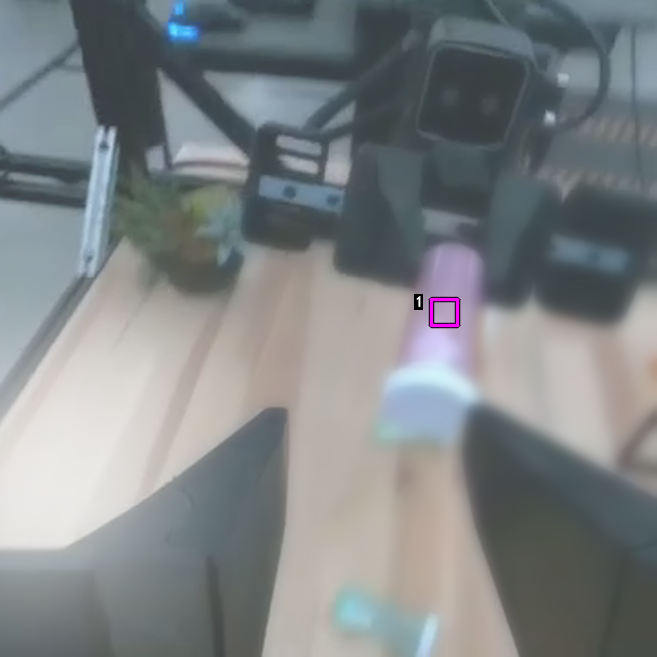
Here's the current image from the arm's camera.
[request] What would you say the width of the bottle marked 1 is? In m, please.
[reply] 0.023
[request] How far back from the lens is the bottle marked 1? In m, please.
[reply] 0.176
